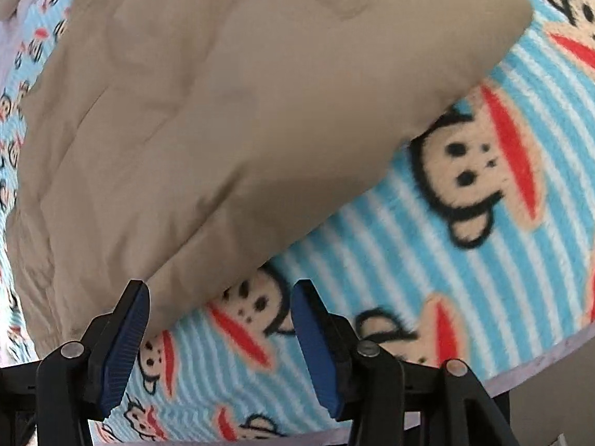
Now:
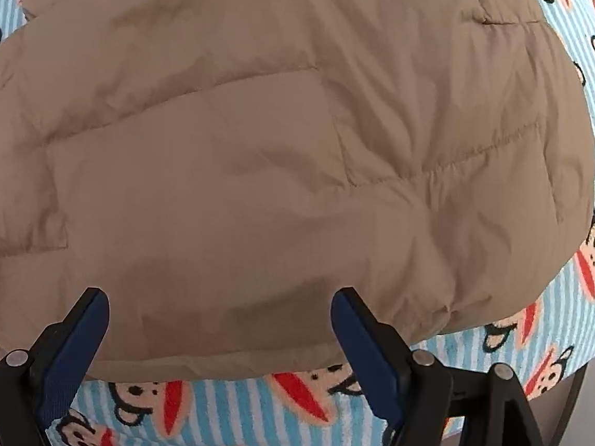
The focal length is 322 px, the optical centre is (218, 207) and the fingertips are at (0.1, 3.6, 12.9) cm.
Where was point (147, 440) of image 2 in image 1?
[167, 408]
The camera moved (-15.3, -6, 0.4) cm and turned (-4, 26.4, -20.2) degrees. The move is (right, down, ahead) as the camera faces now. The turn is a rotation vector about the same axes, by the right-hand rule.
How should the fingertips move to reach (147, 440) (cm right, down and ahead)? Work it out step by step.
Match in image 1: (167, 408)
Lens distortion: noticeable, but triangulation still works here
With the camera's turn undone = (167, 408) rotated by (4, -26.4, 20.2) degrees = (-87, 361)
Shift in x = -87 - 147 = -234 px
Pixels from centre = -87 - 218 = -305 px
Depth = (focal length * move right - pixels from centre * move ahead) / shift = (322 * (-15.3) - (-305) * 0.4) / (-234) = (-4926.6 - (-122)) / (-234) = -4804.6 / (-234) = 20.5 cm
Right of the camera ≈ -5.7 cm
Down from the camera ≈ 18.8 cm
Offset = (right, down, depth) - fingertips = (-5.7, 18.8, 20.5) - (0.1, 3.6, 12.9) = (-5.8, 15.2, 7.6) cm
Is that point where the fingertips would close? no
